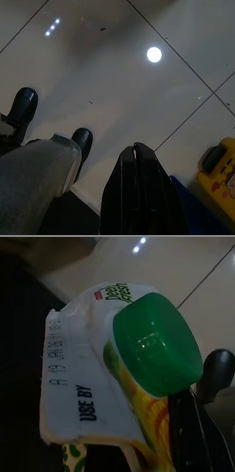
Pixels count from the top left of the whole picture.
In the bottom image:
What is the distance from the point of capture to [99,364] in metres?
0.07

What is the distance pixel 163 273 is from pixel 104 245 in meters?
0.15

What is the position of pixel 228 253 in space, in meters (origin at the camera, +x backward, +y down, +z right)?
(-0.615, -0.223, 0.244)

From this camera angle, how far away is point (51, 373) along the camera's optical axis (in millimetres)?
67

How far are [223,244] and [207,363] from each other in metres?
0.27

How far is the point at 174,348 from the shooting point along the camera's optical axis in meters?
0.07

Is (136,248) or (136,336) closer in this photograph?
(136,336)

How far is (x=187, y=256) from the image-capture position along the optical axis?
0.63 m

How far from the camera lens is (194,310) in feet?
2.12

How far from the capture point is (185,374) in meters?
0.07

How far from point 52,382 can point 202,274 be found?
62.9 cm

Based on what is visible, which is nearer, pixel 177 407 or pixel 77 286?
pixel 177 407

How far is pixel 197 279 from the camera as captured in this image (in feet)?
2.08

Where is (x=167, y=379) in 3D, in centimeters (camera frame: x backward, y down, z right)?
(-7.1, 0.6, 1.2)

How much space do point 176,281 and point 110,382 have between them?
611mm

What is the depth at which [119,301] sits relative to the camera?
95 mm

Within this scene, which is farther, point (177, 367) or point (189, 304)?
point (189, 304)
